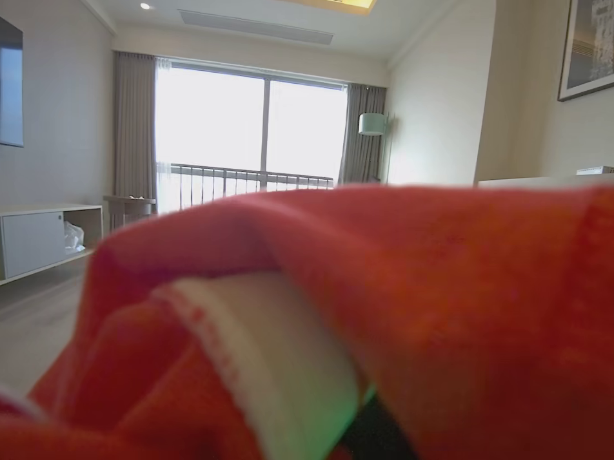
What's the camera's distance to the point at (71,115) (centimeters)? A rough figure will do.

257 centimeters.

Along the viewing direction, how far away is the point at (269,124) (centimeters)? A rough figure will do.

367 centimeters.

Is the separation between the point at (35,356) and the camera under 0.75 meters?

No.

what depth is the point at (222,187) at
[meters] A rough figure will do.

3.67 meters.

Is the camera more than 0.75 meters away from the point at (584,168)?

Yes.

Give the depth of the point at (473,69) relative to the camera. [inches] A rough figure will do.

81 inches.

